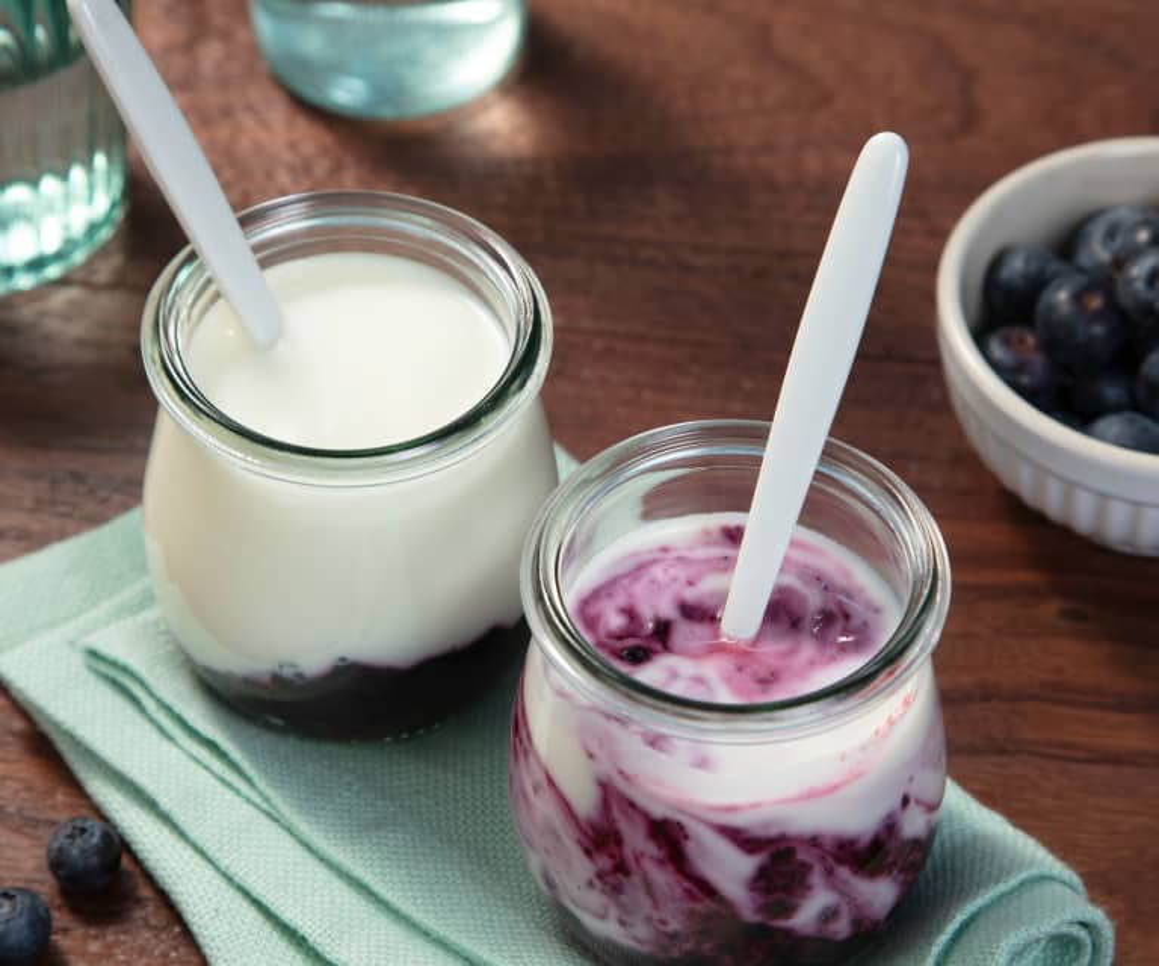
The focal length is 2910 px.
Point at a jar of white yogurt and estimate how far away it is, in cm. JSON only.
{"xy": [351, 464], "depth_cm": 46.8}
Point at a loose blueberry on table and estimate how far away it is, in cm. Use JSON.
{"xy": [85, 854], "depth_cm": 50.0}
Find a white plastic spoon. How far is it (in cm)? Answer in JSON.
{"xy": [816, 377], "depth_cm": 43.4}
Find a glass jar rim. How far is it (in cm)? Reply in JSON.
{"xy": [713, 712], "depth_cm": 43.5}
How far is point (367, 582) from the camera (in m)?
0.486
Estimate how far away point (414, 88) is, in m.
0.683
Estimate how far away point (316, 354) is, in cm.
50.2
